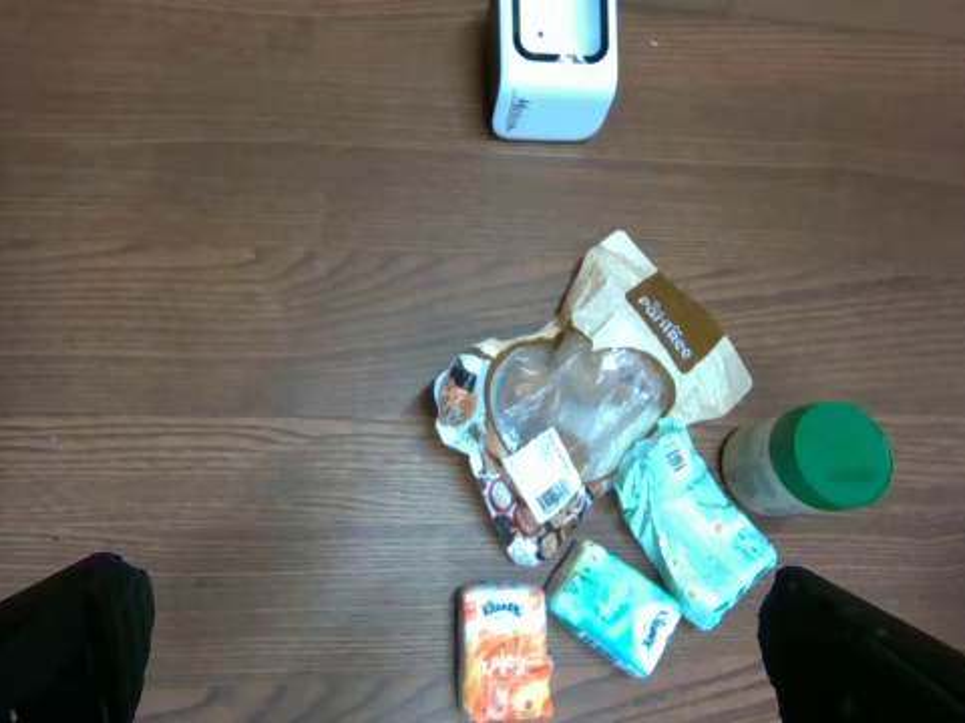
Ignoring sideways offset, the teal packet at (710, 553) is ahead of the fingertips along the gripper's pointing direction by twenty-five centimetres.
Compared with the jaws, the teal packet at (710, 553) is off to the right.
